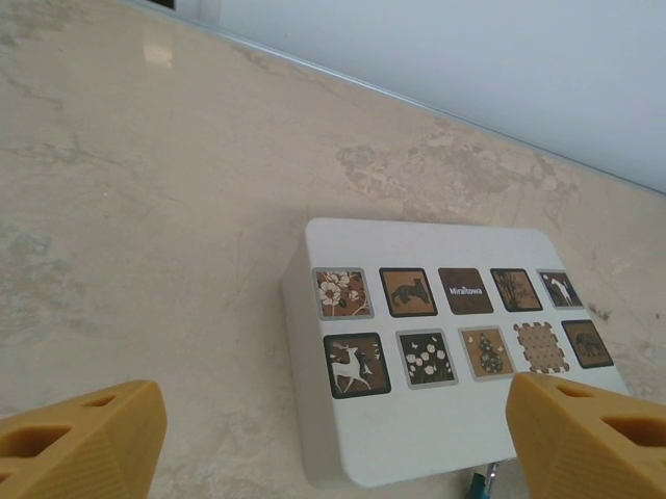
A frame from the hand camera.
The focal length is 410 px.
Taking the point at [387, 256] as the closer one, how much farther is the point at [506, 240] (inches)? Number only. 2.1
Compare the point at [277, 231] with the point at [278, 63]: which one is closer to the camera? point at [277, 231]
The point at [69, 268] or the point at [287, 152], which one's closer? point at [69, 268]
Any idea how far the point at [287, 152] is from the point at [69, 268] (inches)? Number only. 9.6
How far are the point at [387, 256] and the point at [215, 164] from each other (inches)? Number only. 8.3
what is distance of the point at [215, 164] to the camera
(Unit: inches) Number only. 16.2
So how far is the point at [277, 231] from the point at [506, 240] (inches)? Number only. 8.3
